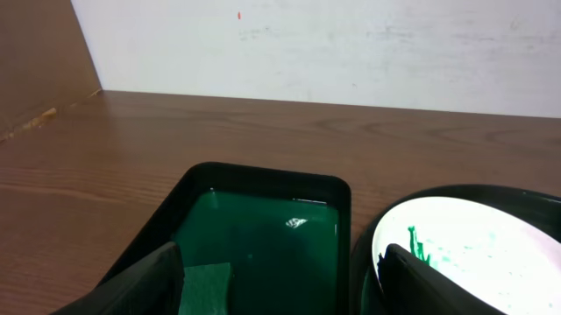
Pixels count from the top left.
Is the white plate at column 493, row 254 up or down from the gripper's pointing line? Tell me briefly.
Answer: Move down.
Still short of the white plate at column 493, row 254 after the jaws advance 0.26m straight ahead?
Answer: no
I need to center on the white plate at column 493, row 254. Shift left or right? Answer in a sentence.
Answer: In the photo, the white plate at column 493, row 254 is found to the right of the gripper.
